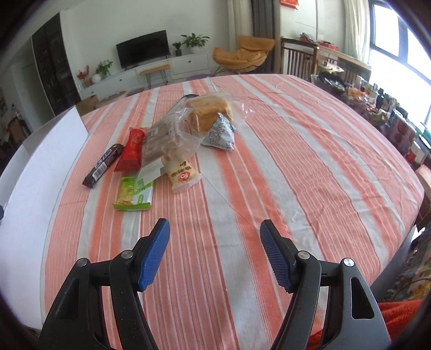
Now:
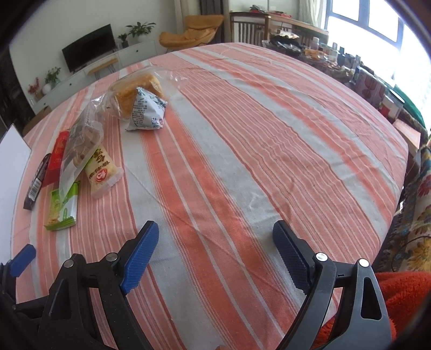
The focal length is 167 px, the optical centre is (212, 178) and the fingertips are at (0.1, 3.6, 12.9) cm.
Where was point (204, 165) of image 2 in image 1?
[264, 185]
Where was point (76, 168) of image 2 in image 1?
[163, 166]
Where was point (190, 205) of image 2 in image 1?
[253, 211]
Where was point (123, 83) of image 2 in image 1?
[200, 102]
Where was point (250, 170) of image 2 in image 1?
[296, 195]
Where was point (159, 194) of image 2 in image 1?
[230, 199]
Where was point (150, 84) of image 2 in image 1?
[225, 110]
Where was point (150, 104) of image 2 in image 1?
[227, 129]
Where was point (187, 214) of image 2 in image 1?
[251, 217]
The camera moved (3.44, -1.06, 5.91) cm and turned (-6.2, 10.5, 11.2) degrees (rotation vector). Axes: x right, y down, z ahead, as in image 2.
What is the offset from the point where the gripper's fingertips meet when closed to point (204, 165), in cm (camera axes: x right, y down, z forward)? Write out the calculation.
Match in image 1: (264, 185)
Lens distortion: too large to triangulate
Depth: about 15.4 cm
Right of the camera = (x - centre x) * depth / focal length = (204 - 212) * 15.4 / 167 = -0.7 cm
Down from the camera = (y - centre y) * depth / focal length = (165 - 178) * 15.4 / 167 = -1.2 cm
From the fingertips = (right, down, depth) - fingertips = (-0.7, -1.2, 15.4) - (0.1, 3.6, 12.9) = (-0.8, -4.8, 2.5) cm
Would the fingertips close on that exact spot? no
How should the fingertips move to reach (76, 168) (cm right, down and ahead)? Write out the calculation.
Match in image 1: (163, 166)
Lens distortion: too large to triangulate
Depth: about 12.3 cm
Right of the camera: about -13.4 cm
Down from the camera: about -1.0 cm
From the fingertips = (right, down, depth) - fingertips = (-13.4, -1.0, 12.3) - (0.1, 3.6, 12.9) = (-13.5, -4.6, -0.6) cm
Would the fingertips close on that exact spot? no
